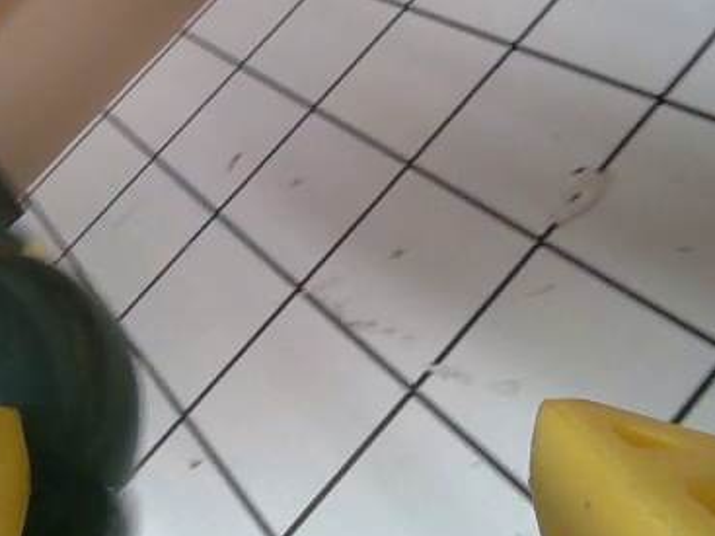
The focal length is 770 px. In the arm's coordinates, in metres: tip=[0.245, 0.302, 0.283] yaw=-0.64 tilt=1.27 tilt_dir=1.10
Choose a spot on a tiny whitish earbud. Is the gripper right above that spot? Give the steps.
Tiny whitish earbud: at (587, 193)
Where the gripper would land: below the picture
Offset right in the picture ~ 0.039 m
Offset up in the picture ~ 0.221 m
Picture right, in the arm's axes = (cos(yaw), sin(yaw)) = (cos(-0.64), sin(-0.64)) = (0.802, -0.597)
Picture up, in the arm's axes = (-sin(yaw), cos(yaw)) = (0.597, 0.802)
Move = offset right * picture right + offset up * picture up = 0.039 * (0.802, -0.597) + 0.221 * (0.597, 0.802) = (0.163, 0.154) m
Target = tip + move = (0.245, 0.302) + (0.163, 0.154) = (0.408, 0.456) m
Length of the move = sqrt(0.163**2 + 0.154**2) = 0.224 m
Lined up (within 0.02 m)? 0.224 >= 0.02, so no
